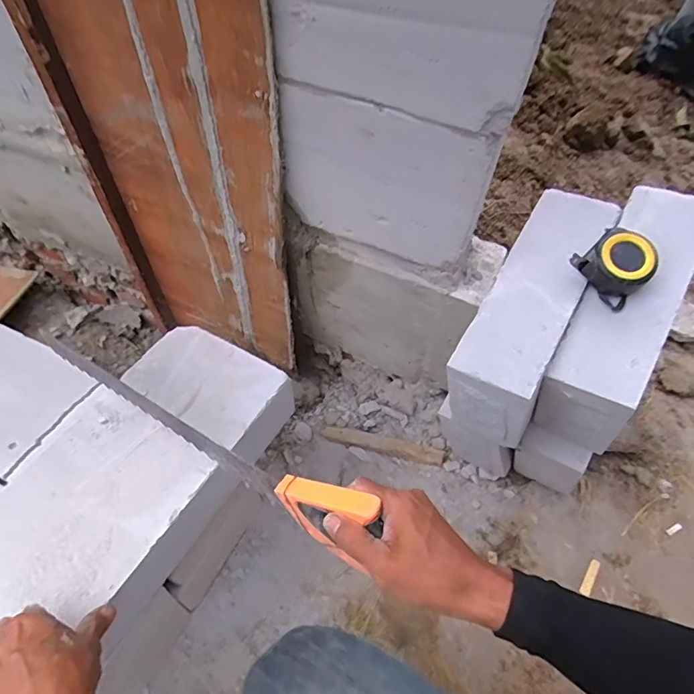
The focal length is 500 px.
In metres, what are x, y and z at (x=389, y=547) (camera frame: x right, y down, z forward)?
(0.033, 0.156, 0.387)

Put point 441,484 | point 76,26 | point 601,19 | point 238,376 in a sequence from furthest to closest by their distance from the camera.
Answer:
1. point 601,19
2. point 441,484
3. point 238,376
4. point 76,26

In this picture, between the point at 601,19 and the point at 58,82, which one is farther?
the point at 601,19

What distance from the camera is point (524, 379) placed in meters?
0.533

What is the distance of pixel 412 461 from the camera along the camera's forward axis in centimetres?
87.8

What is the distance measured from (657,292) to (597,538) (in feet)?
1.422

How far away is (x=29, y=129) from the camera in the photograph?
69.2cm

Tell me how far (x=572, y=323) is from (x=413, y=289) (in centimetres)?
19.6

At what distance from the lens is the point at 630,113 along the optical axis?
1.228 metres

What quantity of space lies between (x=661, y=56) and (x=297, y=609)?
1.504m

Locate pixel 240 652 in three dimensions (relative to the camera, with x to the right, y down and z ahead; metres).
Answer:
(-0.156, 0.445, 0.725)

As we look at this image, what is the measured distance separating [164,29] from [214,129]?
0.341 ft

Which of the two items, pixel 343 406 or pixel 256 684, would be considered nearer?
pixel 256 684

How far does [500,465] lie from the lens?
2.603 ft

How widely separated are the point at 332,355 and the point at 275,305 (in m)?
0.184

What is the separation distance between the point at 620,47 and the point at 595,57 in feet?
0.275

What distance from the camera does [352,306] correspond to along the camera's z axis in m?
0.745

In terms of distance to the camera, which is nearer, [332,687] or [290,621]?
[332,687]

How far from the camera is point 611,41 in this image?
1328 millimetres

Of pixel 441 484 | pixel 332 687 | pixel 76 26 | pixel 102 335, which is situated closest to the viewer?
pixel 332 687

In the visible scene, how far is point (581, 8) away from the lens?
1.354 m

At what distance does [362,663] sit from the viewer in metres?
0.486

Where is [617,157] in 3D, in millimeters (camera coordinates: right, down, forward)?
(640, -450, 1178)
